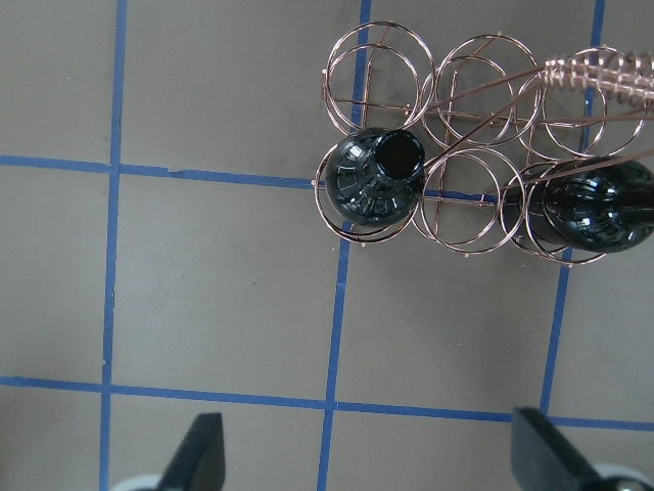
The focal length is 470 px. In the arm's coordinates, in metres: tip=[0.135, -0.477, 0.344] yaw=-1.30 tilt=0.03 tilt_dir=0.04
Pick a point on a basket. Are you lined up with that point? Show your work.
Basket: at (598, 72)
Spot straight below the gripper: (339, 278)
Error right in the image ≈ 0.089 m
Error up in the image ≈ 0.121 m
Image right, in the arm's axes = (cos(yaw), sin(yaw)) = (cos(-1.30), sin(-1.30)) = (0.267, -0.964)
Image up, in the arm's axes = (-sin(yaw), cos(yaw)) = (0.964, 0.267)
Move = error right · image right + error up · image up = 0.089 · (0.267, -0.964) + 0.121 · (0.964, 0.267) = (0.140, -0.053) m
Target = tip + move = (0.135, -0.477) + (0.140, -0.053) = (0.275, -0.530) m
Length of the move = √(0.140² + (-0.053)²) = 0.150 m
Lined up (within 0.02 m)? 0.150 ≥ 0.02, so no
